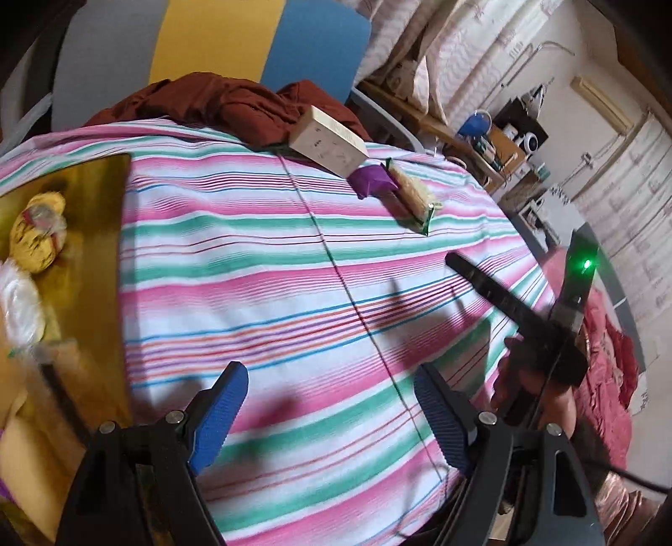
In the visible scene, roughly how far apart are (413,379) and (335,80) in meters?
1.03

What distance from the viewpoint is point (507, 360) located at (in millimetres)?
188

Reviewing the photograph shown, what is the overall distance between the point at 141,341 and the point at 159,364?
0.83 inches

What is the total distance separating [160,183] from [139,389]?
19.3 cm

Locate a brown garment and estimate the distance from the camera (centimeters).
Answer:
(219, 105), 25.0 centimeters

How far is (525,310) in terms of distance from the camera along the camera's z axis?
5.88 inches

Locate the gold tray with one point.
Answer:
(101,269)

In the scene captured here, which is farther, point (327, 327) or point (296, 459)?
point (327, 327)

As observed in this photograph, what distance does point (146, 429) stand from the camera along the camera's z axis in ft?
0.20

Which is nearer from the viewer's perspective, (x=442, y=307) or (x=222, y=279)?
(x=222, y=279)

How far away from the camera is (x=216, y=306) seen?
0.17 metres

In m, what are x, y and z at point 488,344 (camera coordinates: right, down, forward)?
(0.202, 0.065, 0.281)

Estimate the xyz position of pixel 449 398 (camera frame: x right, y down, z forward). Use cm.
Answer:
(4.4, 3.9, 8.3)

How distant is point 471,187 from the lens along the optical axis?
619 mm

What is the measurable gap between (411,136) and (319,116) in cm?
59.1

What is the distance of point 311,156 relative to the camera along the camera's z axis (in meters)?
0.30

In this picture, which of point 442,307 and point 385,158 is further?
point 385,158

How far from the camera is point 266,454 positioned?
0.14m

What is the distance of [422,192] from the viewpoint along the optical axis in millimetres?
318
